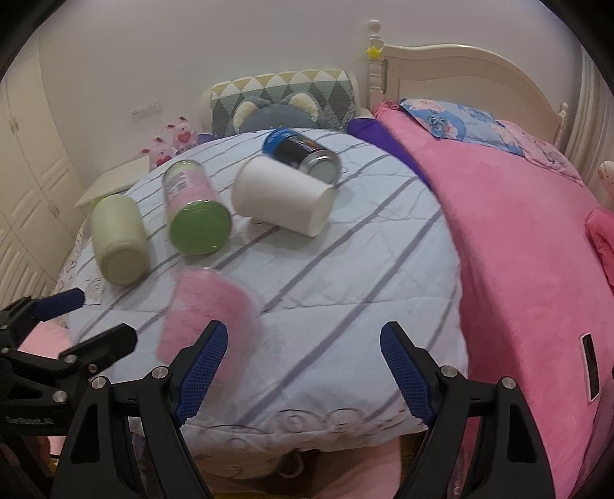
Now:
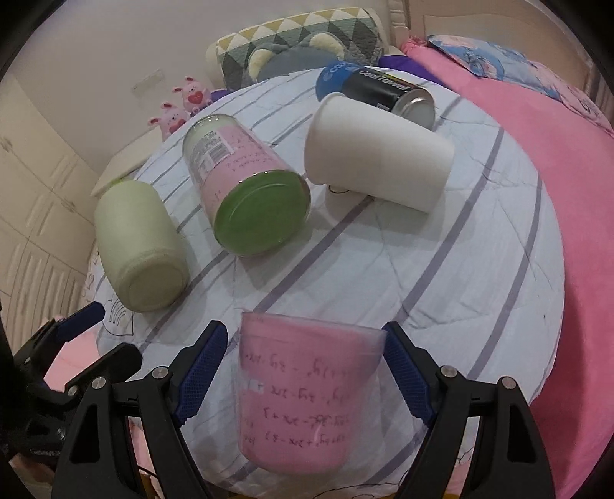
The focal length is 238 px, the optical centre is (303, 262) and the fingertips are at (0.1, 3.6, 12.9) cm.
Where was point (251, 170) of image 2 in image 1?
[196, 199]
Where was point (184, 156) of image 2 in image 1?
[162, 187]
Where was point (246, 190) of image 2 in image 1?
[190, 210]
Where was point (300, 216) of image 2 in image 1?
[225, 235]
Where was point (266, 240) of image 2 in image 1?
[200, 247]
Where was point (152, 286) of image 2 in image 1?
[123, 265]
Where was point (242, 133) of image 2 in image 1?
[202, 176]
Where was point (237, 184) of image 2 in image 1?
[185, 206]
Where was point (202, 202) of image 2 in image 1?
[167, 221]
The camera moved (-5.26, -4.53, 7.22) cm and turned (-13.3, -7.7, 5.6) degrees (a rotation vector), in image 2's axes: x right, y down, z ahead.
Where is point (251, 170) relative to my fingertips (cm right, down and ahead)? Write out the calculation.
In image 1: (196, 199)
Lens distortion: too large to triangulate
Depth by eye ≈ 12.0 cm
Right of the camera ≈ -2.8 cm
Down from the camera ≈ -5.0 cm
From the fingertips = (right, down, depth) − fingertips = (-2.8, -5.0, 12.0) − (0.1, 3.6, 12.9) = (-2.9, -8.6, -0.9) cm
Between the fingers? no
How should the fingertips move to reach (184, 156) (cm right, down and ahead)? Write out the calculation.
In image 1: (162, 187)
Lens distortion: too large to triangulate
Depth by eye ≈ 18.5 cm
Right of the camera ≈ -11.0 cm
Down from the camera ≈ -9.8 cm
From the fingertips = (right, down, depth) − fingertips = (-11.0, -9.8, 18.5) − (0.1, 3.6, 12.9) = (-11.1, -13.4, 5.6) cm
Between the fingers? no
